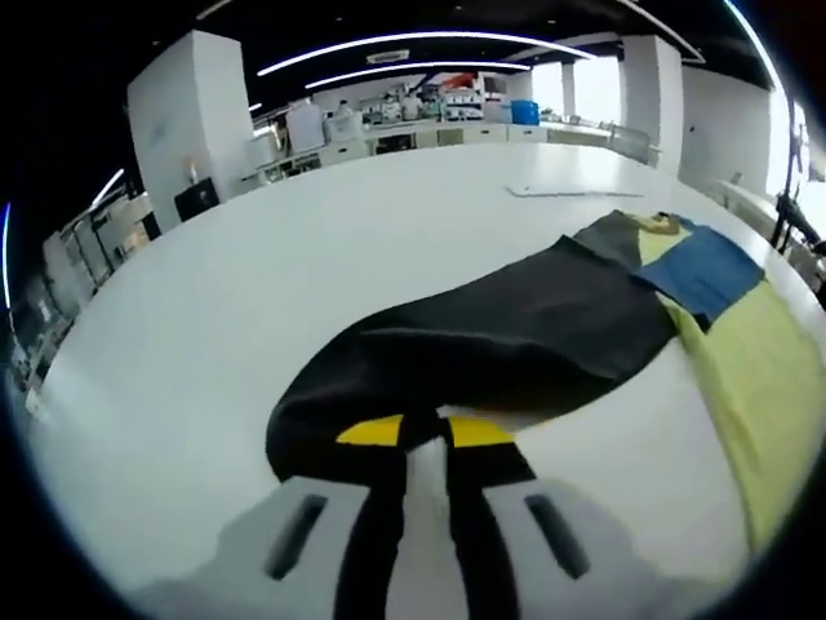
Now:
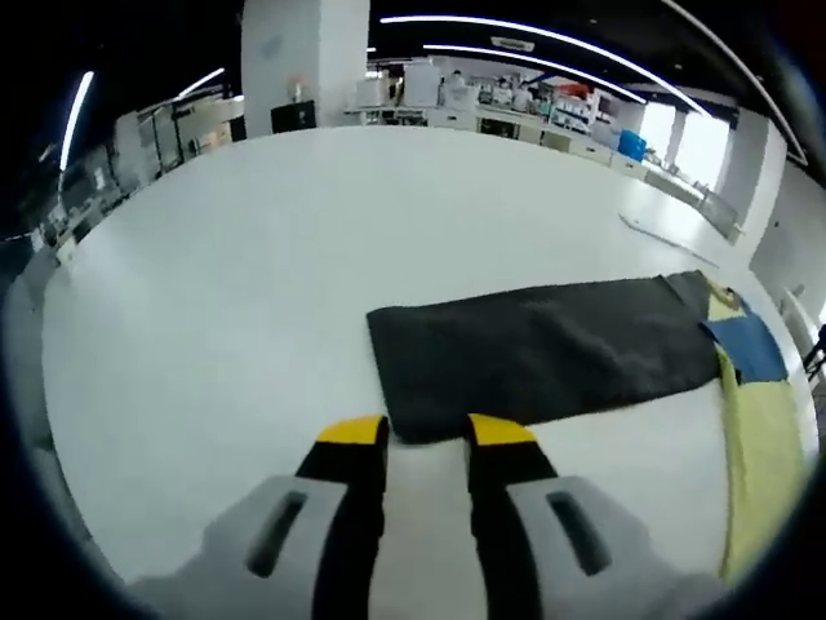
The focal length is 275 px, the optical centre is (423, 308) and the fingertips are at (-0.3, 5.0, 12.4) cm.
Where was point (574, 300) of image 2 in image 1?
[444, 312]
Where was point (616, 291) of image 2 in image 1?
[495, 285]
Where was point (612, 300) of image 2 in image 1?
[491, 302]
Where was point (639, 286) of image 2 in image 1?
[533, 264]
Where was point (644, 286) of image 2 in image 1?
[541, 261]
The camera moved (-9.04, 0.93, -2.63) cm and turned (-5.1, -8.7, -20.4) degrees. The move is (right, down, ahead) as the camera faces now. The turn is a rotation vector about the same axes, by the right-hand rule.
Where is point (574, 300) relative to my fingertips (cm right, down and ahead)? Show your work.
Same point in image 1: (444, 312)
Lens distortion: too large to triangulate
Depth by eye: about 19.6 cm
Right of the camera: about 12.1 cm
Down from the camera: about -0.7 cm
Offset = (right, down, depth) - fingertips = (12.1, -0.7, 19.6) - (-0.3, 5.0, 12.4) = (12.4, -5.7, 7.2) cm
Would the fingertips close on that exact spot? no
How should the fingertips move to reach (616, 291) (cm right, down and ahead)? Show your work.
Same point in image 1: (495, 285)
Lens distortion: too large to triangulate
Depth by eye: about 20.5 cm
Right of the camera: about 17.5 cm
Down from the camera: about -1.6 cm
Offset = (right, down, depth) - fingertips = (17.5, -1.6, 20.5) - (-0.3, 5.0, 12.4) = (17.8, -6.6, 8.1) cm
Would the fingertips close on that exact spot? no
